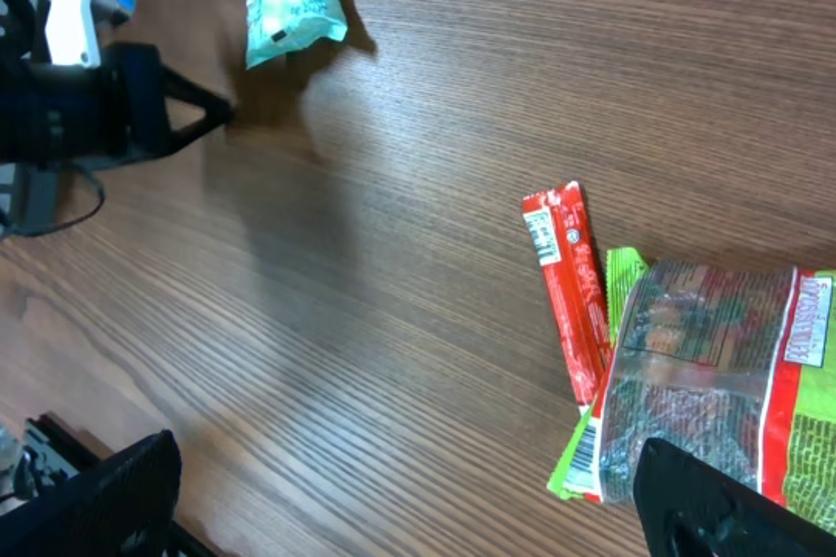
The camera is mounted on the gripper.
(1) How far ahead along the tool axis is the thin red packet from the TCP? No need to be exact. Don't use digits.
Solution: eight inches
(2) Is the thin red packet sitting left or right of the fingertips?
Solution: right
